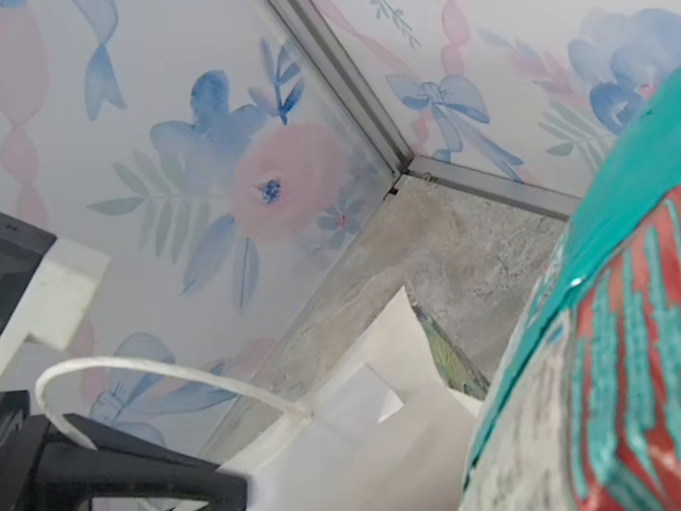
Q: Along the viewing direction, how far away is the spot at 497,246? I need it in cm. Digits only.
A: 65.5
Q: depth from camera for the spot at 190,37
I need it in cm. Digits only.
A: 68.7
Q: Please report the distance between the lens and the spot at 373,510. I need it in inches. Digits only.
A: 13.9
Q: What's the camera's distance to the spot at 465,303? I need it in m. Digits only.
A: 0.639
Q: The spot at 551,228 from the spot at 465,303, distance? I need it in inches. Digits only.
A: 4.3
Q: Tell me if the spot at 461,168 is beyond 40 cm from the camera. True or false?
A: true
